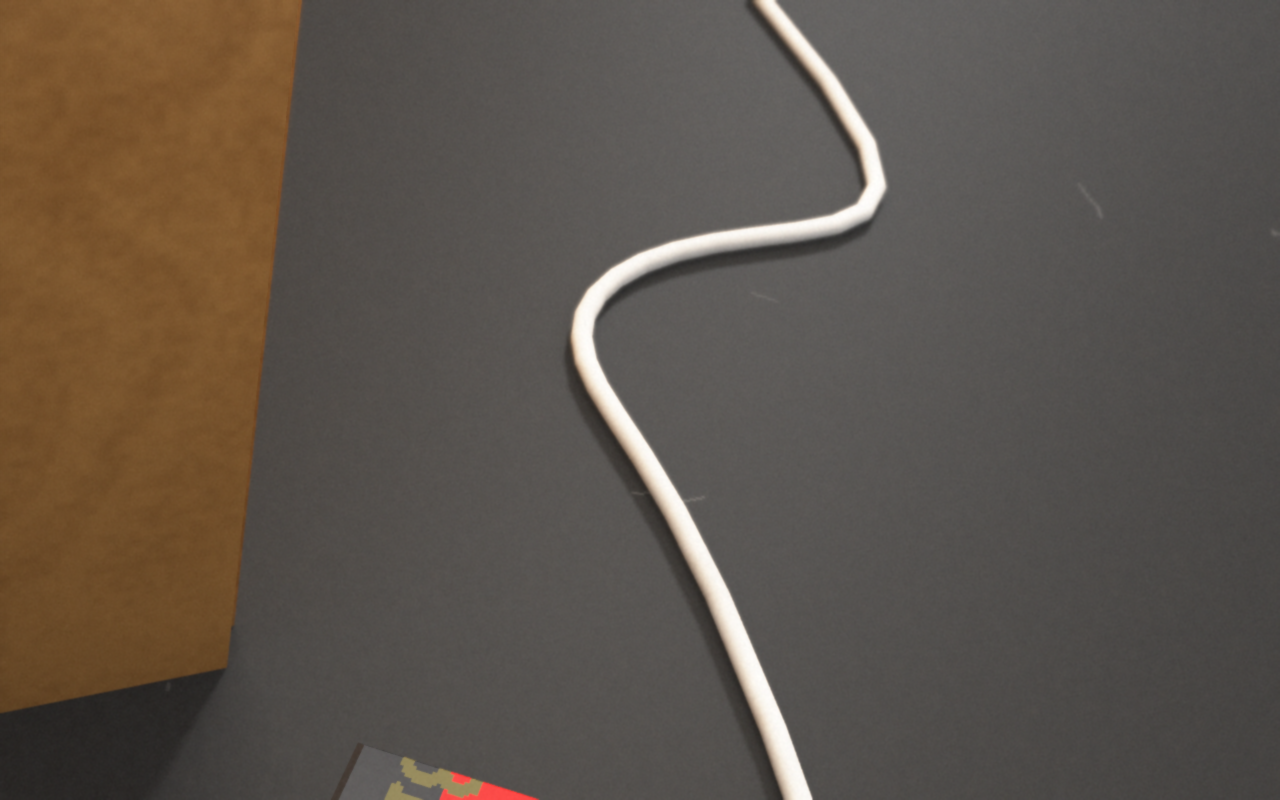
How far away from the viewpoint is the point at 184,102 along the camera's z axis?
21.9 centimetres

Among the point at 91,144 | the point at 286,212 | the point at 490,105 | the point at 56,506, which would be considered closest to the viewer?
the point at 91,144

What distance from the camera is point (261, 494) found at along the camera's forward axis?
311 mm

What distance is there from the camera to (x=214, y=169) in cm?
22.6

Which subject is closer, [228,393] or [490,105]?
[228,393]

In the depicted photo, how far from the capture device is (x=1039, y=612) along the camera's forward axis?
1.073 feet

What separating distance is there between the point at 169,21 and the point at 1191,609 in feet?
0.675

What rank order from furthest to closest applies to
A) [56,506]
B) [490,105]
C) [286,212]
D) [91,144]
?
[490,105] > [286,212] > [56,506] > [91,144]

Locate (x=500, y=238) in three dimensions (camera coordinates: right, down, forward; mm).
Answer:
(-27, -31, 382)

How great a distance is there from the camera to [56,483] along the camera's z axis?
0.805ft

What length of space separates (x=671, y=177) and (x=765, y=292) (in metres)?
0.041

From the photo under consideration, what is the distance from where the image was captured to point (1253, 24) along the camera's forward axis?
540mm

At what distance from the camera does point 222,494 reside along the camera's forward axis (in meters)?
0.259

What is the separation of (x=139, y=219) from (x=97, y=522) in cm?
4.7

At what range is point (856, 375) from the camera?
370mm

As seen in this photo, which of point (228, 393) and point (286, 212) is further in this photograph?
point (286, 212)

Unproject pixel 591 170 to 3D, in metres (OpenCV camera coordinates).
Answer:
(-0.010, -0.048, 0.409)

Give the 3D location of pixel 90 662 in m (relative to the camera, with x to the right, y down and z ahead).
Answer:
(-0.075, 0.036, 0.268)

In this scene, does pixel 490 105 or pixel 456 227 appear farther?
pixel 490 105

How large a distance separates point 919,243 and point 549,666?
157 mm

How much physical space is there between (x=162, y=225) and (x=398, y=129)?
0.596 feet

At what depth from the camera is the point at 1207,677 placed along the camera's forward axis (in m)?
0.323
